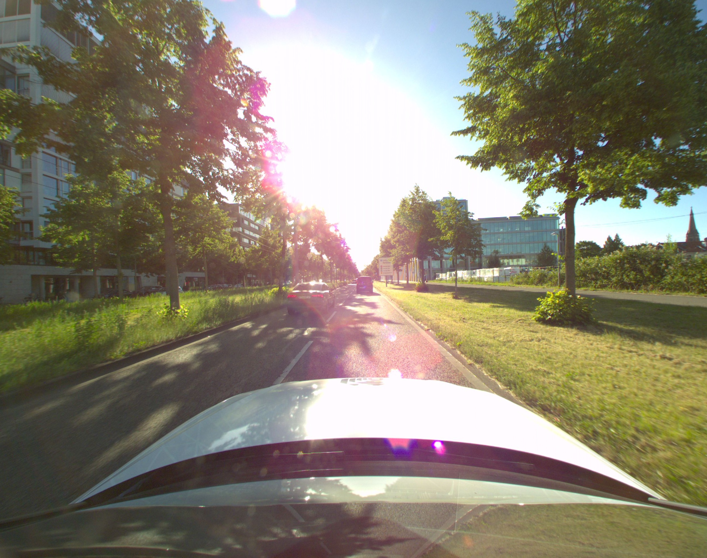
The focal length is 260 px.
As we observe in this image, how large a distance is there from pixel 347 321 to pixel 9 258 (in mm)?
30717

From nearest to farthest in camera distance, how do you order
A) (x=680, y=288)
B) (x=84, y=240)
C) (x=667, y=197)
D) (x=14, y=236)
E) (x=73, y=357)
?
1. (x=73, y=357)
2. (x=667, y=197)
3. (x=680, y=288)
4. (x=84, y=240)
5. (x=14, y=236)

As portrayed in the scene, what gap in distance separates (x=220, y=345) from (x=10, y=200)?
2688 cm

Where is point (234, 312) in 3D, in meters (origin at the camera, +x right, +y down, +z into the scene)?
(-4.53, 1.27, 9.67)

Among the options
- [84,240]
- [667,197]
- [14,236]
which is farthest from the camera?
[14,236]

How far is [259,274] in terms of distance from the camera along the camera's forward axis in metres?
69.1

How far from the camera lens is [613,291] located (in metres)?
16.2

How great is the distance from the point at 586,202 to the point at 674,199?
74.7 inches

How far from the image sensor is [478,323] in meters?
7.94

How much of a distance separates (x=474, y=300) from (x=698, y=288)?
33.1 feet

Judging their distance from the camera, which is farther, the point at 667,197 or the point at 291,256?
the point at 291,256

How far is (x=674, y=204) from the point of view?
6943 mm

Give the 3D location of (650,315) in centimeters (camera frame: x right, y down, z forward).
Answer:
(900, 115, 816)

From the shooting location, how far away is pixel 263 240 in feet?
149

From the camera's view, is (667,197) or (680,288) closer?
(667,197)

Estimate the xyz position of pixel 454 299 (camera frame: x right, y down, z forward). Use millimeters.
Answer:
(5927, 1354, 16286)

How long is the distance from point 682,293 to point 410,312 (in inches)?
556

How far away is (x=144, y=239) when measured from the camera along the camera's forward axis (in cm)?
1910

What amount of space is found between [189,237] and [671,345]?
30618 mm

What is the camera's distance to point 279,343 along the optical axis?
20.2ft

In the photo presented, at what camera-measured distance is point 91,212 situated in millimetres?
16742

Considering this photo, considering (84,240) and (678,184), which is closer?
(678,184)

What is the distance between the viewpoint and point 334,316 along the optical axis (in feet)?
34.4
